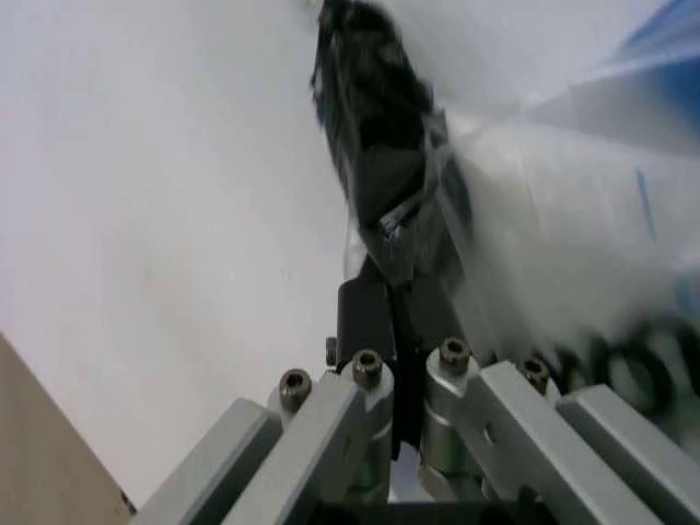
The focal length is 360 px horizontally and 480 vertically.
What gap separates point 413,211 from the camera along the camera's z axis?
0.447ft

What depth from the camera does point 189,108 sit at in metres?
0.27

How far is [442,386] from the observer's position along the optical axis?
8.7cm

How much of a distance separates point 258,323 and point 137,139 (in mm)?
161

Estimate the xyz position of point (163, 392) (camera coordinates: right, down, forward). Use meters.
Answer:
(-0.242, 0.124, 0.465)

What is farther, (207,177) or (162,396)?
(162,396)

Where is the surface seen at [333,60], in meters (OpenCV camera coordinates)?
(-0.007, -0.073, 0.167)

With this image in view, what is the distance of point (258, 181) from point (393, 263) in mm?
168

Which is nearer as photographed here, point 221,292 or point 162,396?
point 221,292

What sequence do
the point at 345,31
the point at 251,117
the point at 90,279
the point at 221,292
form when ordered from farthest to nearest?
the point at 90,279
the point at 221,292
the point at 251,117
the point at 345,31

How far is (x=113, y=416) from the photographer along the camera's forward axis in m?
0.58

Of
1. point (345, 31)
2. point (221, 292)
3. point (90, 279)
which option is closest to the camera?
point (345, 31)

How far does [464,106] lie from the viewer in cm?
18.3

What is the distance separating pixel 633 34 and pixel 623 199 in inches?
2.05

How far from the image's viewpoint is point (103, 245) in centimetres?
39.9

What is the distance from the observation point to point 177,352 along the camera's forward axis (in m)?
0.41

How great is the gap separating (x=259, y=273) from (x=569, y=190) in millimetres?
228

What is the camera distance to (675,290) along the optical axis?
0.14 m

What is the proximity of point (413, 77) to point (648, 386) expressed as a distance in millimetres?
130

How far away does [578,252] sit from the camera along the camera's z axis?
158 mm

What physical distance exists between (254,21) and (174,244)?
189 mm

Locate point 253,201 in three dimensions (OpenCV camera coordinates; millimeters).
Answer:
(-73, -38, 277)

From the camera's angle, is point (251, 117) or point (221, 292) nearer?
point (251, 117)
